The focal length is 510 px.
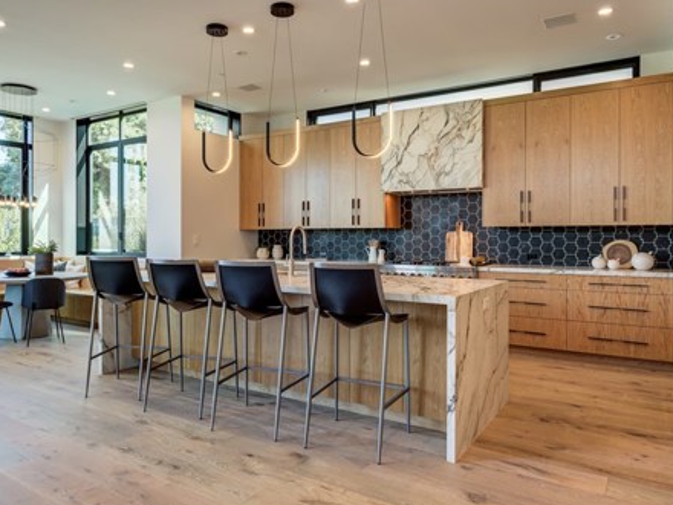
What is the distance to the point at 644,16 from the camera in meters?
4.42

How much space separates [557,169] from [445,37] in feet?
6.03

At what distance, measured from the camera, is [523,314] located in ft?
17.8

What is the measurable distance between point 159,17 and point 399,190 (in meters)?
3.35

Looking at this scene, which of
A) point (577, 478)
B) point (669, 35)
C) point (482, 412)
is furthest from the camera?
point (669, 35)

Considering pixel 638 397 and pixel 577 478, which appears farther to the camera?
pixel 638 397

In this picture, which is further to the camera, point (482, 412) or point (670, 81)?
point (670, 81)

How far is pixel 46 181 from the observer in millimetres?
8057

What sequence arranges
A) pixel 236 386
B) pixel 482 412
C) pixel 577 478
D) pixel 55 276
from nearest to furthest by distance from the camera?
pixel 577 478 < pixel 482 412 < pixel 236 386 < pixel 55 276

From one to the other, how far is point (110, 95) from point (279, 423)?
5.43m

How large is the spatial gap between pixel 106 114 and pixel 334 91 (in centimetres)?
372

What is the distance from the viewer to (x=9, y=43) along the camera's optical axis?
15.7ft

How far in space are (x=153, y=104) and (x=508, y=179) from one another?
4803 mm

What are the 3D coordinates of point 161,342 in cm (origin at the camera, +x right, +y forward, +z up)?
(-157, 448, -80)

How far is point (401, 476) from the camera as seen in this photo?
2607 millimetres

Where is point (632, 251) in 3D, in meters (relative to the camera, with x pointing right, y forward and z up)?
(3.03, 5.35, 0.01)

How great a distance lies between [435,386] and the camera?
3218 millimetres

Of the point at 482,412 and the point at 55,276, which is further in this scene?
the point at 55,276

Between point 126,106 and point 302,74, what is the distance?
308 centimetres

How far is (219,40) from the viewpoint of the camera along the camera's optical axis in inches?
190

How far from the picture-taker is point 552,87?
5.90m

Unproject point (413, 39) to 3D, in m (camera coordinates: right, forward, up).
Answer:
(0.73, 4.84, 2.05)

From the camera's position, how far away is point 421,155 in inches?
241
